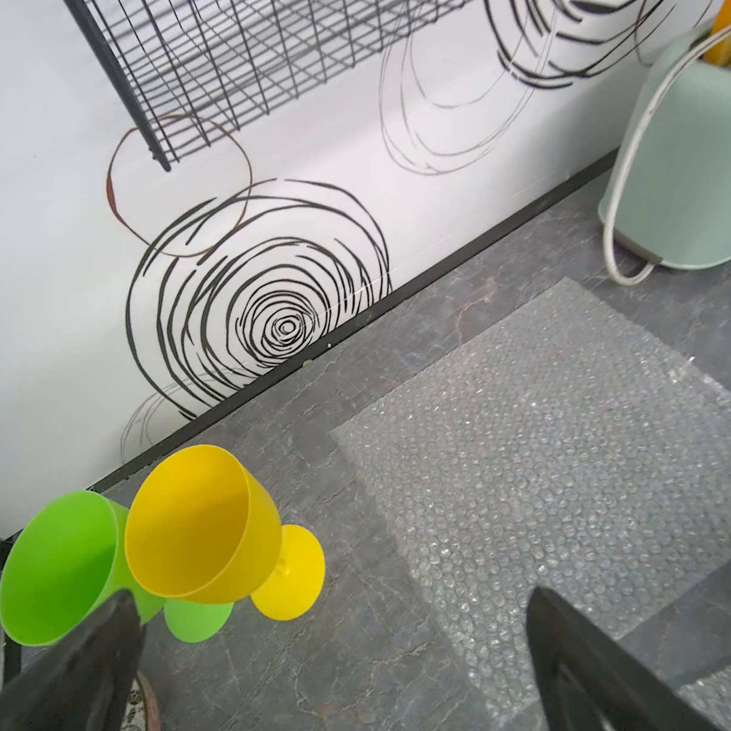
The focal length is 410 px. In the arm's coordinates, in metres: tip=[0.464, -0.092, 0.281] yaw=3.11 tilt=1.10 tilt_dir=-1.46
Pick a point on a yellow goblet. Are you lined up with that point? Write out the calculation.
Yellow goblet: pixel (201, 525)
Going straight down, the gripper lands at: (426, 654)
Offset right in the picture ≈ -0.136 m
Offset up in the picture ≈ 0.068 m
Picture right, in the arm's axes = (cos(yaw), sin(yaw)) = (cos(3.11), sin(3.11)) = (-1.000, 0.032)
Picture up, in the arm's axes = (-sin(yaw), cos(yaw)) = (-0.032, -1.000)
Move = offset right · picture right + offset up · picture up = -0.136 · (-1.000, 0.032) + 0.068 · (-0.032, -1.000) = (0.134, -0.072) m
Target = tip + move = (0.464, -0.092) + (0.134, -0.072) = (0.598, -0.164) m
Length of the move = √(0.134² + (-0.072)²) = 0.152 m
Lined up (within 0.02 m)? 0.152 ≥ 0.02, so no
